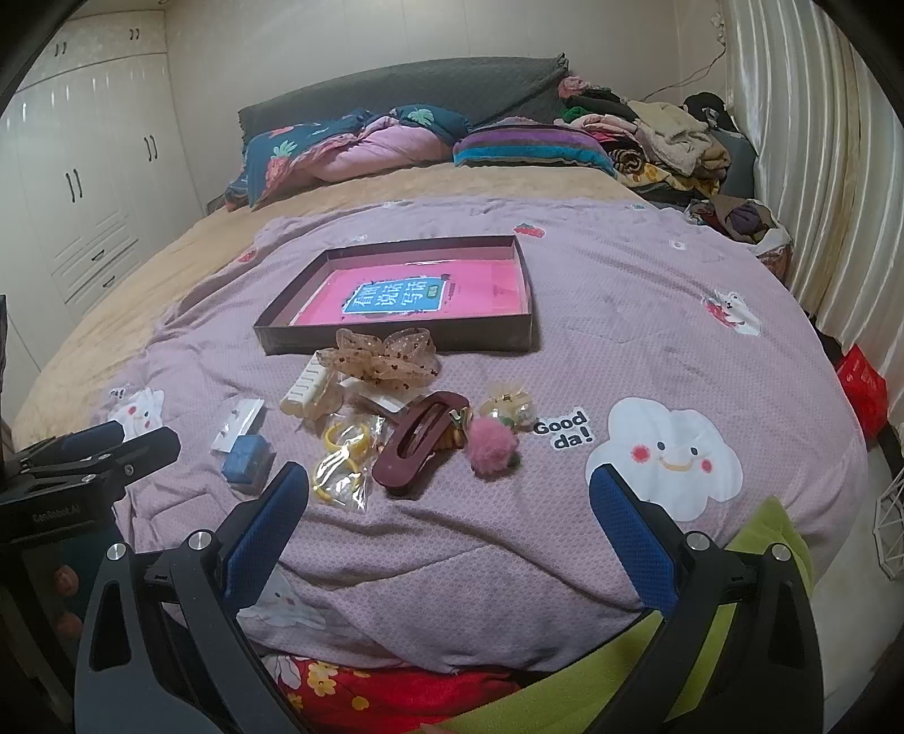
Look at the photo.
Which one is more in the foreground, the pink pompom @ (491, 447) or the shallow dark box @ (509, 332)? The pink pompom
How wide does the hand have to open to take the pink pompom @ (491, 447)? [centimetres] ~3 centimeters
